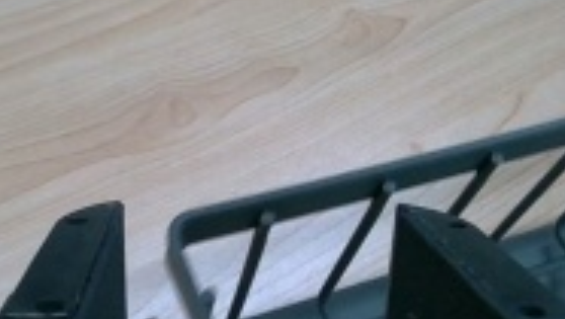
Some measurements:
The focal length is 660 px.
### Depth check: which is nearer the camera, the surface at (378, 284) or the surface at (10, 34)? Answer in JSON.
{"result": "surface at (378, 284)"}

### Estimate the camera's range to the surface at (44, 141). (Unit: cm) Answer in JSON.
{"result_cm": 24.8}

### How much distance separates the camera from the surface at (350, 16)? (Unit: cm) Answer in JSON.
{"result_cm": 32.8}

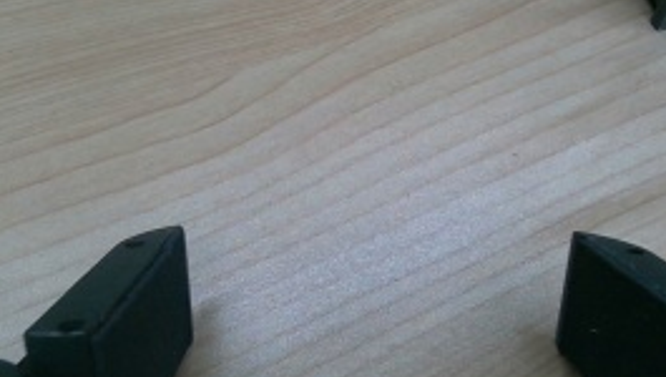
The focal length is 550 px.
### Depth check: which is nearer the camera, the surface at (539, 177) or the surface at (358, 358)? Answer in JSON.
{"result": "surface at (358, 358)"}

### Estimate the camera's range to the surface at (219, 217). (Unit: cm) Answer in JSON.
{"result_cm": 12.1}

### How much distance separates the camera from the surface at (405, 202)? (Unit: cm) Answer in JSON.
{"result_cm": 12.4}

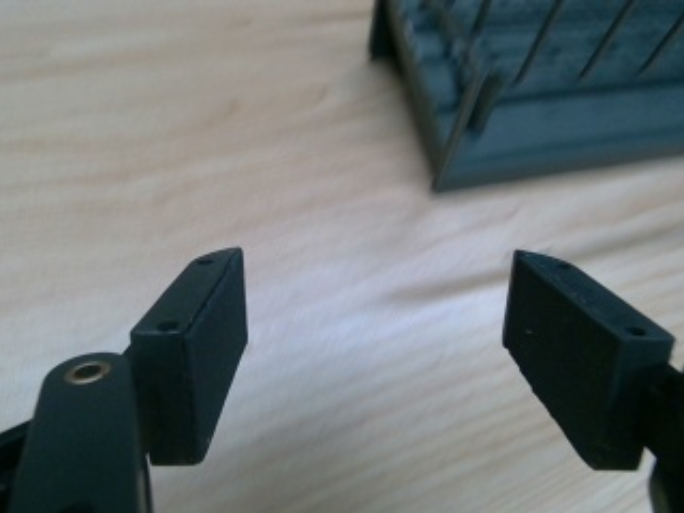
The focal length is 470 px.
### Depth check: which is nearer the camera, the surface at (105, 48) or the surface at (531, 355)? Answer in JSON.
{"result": "surface at (531, 355)"}

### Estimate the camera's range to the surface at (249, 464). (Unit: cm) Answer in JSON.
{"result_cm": 13.3}

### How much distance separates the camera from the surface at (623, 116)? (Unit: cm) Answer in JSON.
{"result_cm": 21.0}

